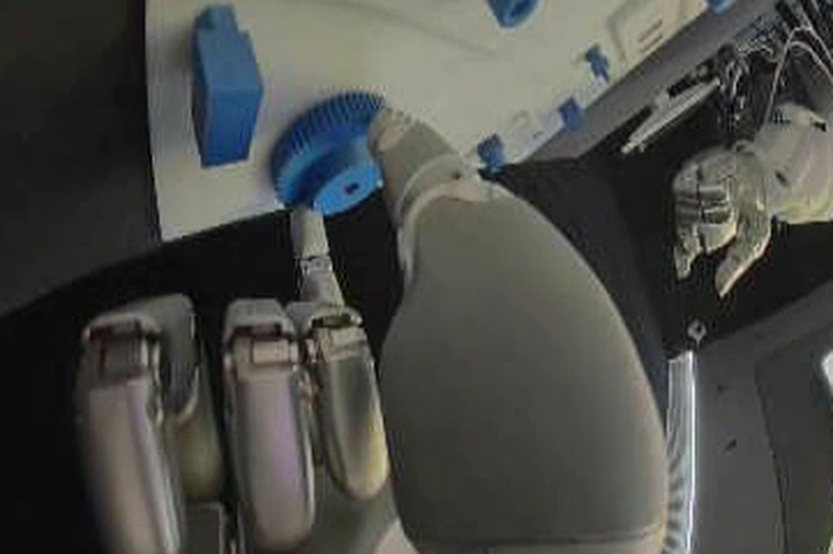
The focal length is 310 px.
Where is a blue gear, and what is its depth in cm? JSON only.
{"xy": [324, 165], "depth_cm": 11.5}
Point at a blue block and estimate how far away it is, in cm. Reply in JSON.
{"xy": [229, 91], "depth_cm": 5.3}
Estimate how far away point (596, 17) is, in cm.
13.1
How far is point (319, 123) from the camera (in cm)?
10.0
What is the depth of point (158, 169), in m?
0.09
